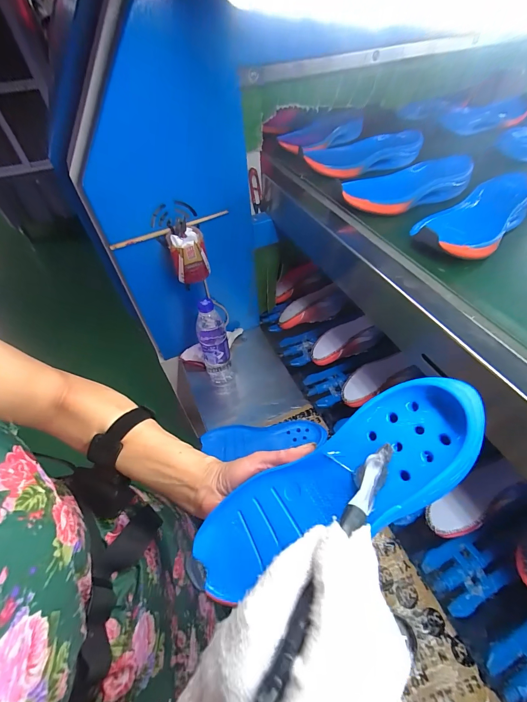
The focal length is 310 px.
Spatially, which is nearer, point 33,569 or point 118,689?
point 33,569

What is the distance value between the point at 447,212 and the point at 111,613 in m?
0.626

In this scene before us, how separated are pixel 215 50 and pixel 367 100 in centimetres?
32.5

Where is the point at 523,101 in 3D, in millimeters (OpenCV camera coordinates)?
(639, -614, 771)

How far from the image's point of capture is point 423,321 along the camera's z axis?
726 millimetres

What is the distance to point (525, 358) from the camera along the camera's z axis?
31.5cm

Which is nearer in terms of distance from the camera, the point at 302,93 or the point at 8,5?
the point at 302,93

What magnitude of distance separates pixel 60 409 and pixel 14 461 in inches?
6.21

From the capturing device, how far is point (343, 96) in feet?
1.915

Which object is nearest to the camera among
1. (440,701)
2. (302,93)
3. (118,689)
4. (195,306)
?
(118,689)

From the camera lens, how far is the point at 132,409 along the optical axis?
368 millimetres

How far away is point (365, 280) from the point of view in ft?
2.313

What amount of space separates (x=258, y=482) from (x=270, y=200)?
23.15 inches

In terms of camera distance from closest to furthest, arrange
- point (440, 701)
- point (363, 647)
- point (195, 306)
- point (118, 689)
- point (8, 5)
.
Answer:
point (363, 647) < point (118, 689) < point (440, 701) < point (195, 306) < point (8, 5)

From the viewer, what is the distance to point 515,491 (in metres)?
0.553

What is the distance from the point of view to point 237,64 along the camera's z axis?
0.465 m

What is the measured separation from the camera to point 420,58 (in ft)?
1.897

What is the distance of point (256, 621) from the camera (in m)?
0.169

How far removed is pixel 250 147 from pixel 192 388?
562 millimetres

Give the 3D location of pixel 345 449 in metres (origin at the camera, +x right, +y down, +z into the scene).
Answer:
(0.067, 0.081, 0.256)

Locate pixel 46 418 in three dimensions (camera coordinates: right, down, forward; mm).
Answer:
(-237, 74, 344)

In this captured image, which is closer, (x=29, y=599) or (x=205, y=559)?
(x=29, y=599)

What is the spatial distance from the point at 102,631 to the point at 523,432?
26.66 inches
